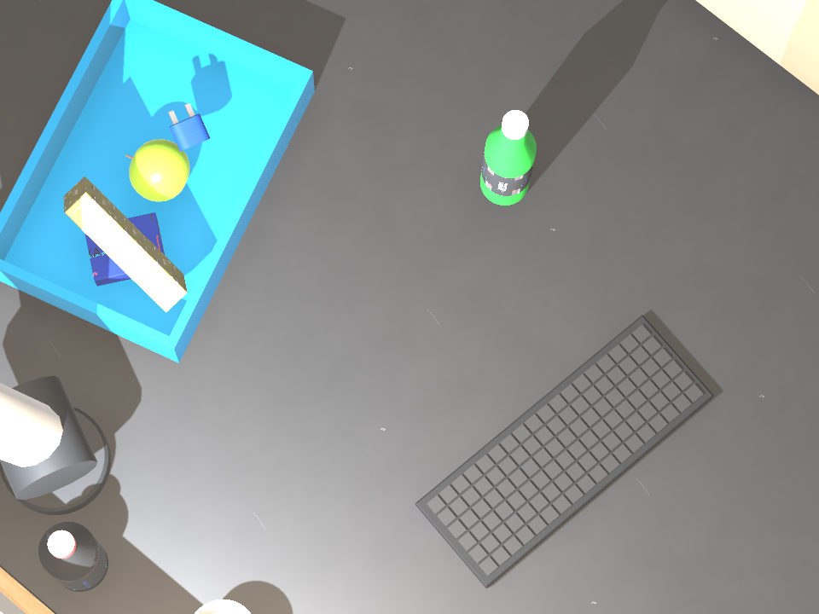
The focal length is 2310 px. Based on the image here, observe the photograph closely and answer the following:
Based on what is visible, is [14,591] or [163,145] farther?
[14,591]

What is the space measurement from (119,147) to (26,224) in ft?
0.487

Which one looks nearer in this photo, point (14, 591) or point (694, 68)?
point (694, 68)

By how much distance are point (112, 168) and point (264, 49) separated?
0.239 meters

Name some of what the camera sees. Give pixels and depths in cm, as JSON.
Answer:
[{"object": "plug", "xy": [188, 130], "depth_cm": 276.5}, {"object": "bottle", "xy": [73, 556], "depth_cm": 257.2}]

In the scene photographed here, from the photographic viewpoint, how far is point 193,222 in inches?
111.03

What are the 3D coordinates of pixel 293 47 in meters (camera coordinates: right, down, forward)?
(-0.144, -0.323, 2.879)

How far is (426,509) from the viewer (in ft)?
8.952

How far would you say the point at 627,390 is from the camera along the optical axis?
9.066ft

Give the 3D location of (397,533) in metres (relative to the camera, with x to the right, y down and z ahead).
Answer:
(-0.015, 0.268, 2.735)

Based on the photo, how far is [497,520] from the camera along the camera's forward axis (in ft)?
8.936

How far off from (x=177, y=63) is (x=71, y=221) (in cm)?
23.9

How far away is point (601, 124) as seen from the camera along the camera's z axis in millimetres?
2860

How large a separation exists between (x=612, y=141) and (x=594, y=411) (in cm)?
34.5

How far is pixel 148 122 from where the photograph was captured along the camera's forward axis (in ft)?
9.349

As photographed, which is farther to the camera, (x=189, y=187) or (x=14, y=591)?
(x=14, y=591)

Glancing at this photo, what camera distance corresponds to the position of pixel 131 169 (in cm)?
277.5

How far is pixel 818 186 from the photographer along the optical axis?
112.01 inches
